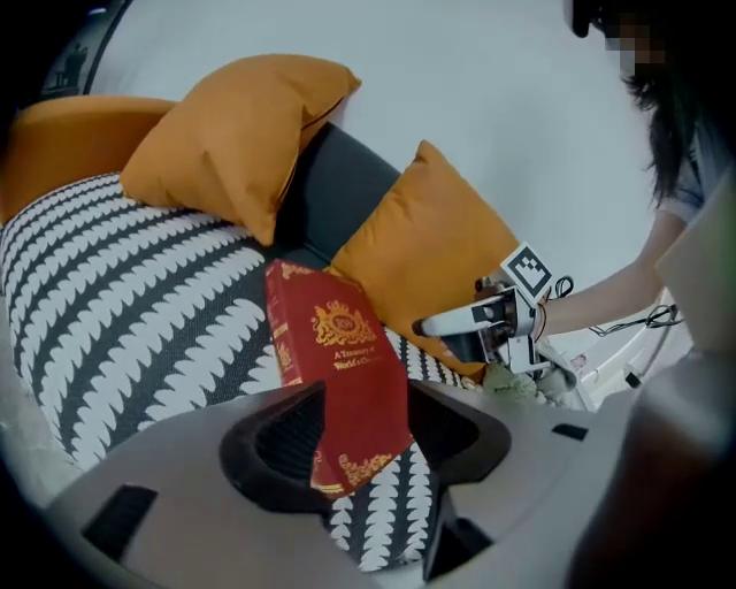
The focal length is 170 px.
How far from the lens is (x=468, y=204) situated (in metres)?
0.279

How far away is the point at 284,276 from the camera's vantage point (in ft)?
0.697

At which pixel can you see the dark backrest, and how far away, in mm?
(339, 185), 373 mm

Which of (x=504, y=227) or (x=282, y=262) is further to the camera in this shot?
(x=504, y=227)

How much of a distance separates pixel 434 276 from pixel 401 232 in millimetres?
107

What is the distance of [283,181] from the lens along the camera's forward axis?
0.737ft

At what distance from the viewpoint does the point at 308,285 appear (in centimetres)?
23.3

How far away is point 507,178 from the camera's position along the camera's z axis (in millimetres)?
364

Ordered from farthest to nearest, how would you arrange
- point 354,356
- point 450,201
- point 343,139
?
point 343,139 → point 450,201 → point 354,356

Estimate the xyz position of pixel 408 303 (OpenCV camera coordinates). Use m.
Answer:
(0.087, 0.014, 0.368)

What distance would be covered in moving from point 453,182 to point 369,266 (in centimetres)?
23.1

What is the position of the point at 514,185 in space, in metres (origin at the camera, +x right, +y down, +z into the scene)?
(0.431, -0.327, 0.369)

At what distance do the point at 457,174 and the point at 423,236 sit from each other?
0.148 metres

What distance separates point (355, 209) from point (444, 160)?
8.77 inches

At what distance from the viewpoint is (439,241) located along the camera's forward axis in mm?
304

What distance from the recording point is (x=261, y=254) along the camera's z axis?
0.277m

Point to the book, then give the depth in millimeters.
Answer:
(339, 369), 189 millimeters

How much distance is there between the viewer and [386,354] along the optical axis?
26.3 centimetres

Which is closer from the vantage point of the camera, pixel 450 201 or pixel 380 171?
pixel 450 201
